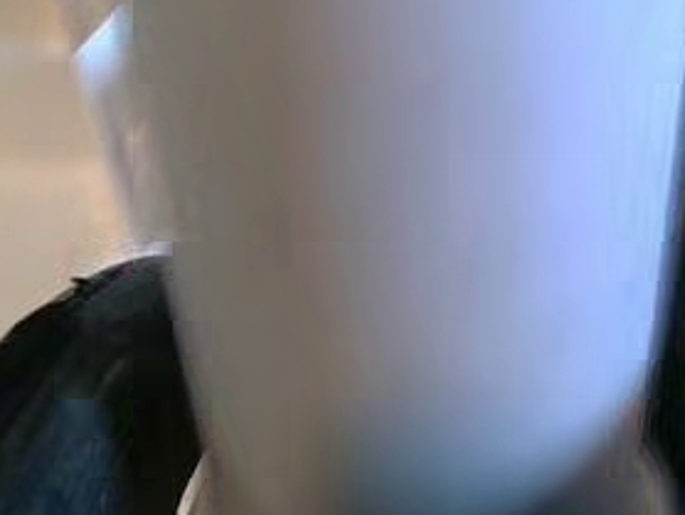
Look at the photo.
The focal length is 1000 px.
distance from the spot at 466,429 to the spot at 447,107, in inches?
0.9 in or so.
distance from the spot at 420,6 to the spot at 178,474, in inches?
1.8 in or so.
distance from the spot at 481,415 to the spot at 385,178, in inches?
0.7 in or so.
Let me know the depth of the spot at 220,439. Give it in inches.
Roughly 3.1 in.
checking depth order, the spot at 178,474 or the spot at 420,6 nearer the camera?
The spot at 420,6.
the depth at the spot at 466,429, in inches?
It's roughly 2.7 in from the lens.
What's the distance from my viewpoint to the spot at 447,107, in inches?
I'd say 2.2 in.
Give the depth of the spot at 481,415 relative to the camera. Give it in inches.
Looks like 2.6 in.
